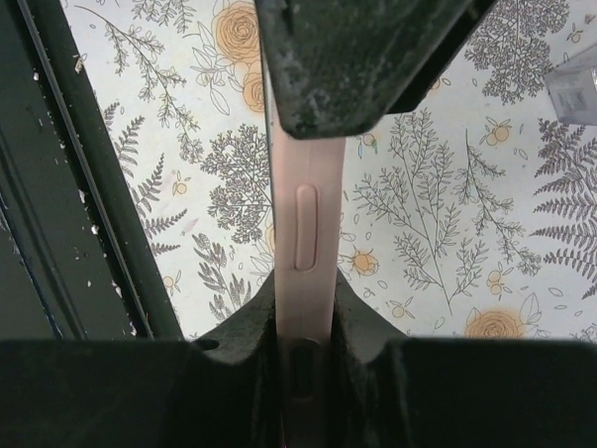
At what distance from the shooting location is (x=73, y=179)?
288 millimetres

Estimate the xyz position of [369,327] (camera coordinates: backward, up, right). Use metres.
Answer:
(-0.084, -0.022, 0.015)

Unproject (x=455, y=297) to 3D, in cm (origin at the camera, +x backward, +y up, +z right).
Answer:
(-29.2, -5.6, 12.0)

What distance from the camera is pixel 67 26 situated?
0.27 m

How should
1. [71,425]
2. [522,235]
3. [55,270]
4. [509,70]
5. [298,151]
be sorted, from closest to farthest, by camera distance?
[71,425] → [298,151] → [509,70] → [522,235] → [55,270]

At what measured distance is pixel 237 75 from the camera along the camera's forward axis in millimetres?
269

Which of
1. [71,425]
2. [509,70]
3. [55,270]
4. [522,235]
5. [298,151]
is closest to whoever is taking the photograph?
[71,425]

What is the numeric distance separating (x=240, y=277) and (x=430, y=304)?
0.482 ft

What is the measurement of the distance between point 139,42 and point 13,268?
0.636 ft

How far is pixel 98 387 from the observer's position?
1.28 inches

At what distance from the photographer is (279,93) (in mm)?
50

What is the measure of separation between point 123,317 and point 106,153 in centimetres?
12.7

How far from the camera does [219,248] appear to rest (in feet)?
0.96

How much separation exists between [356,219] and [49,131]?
23.1cm

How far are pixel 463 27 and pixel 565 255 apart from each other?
286 mm

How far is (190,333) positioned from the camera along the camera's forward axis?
308mm

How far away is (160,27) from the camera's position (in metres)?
0.27

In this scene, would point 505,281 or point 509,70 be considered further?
point 505,281

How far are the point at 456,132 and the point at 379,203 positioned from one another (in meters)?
0.07

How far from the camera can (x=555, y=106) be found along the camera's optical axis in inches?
10.19

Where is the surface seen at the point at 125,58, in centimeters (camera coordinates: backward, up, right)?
(-27.0, 11.4, -12.0)

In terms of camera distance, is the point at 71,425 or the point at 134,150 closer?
the point at 71,425

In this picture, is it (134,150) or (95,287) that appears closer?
(134,150)
